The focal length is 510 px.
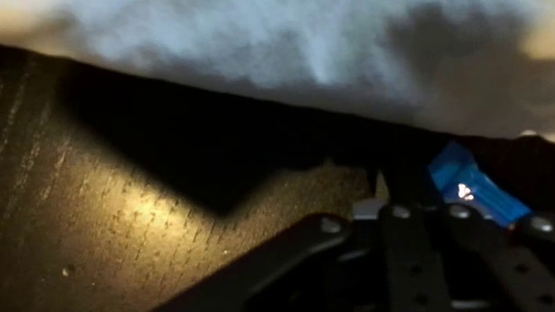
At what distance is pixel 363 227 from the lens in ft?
0.427

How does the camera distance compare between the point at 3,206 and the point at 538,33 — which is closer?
the point at 538,33

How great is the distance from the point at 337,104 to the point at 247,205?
0.048 m

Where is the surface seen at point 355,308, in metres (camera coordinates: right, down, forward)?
(0.019, 0.038, 0.126)

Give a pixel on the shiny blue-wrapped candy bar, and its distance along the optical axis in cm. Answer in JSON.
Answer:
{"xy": [485, 193], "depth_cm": 18.0}

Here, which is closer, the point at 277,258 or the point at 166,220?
the point at 277,258

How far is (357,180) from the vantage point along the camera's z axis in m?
0.176

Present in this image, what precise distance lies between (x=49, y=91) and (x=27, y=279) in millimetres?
62

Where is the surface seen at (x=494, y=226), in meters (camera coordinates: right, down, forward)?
(0.053, 0.017, 0.121)

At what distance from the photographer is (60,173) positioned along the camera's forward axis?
160 millimetres

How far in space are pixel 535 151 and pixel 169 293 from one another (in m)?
0.142

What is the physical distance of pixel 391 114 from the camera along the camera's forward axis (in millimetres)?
156

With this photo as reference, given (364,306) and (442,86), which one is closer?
(364,306)

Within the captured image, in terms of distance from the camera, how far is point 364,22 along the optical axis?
0.139m

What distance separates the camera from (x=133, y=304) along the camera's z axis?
0.178 metres

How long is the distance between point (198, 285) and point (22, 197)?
86 millimetres

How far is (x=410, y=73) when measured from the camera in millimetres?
145

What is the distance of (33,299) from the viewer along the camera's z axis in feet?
0.565

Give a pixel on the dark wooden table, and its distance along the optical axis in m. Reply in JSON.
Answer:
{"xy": [7, 264], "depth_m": 0.167}
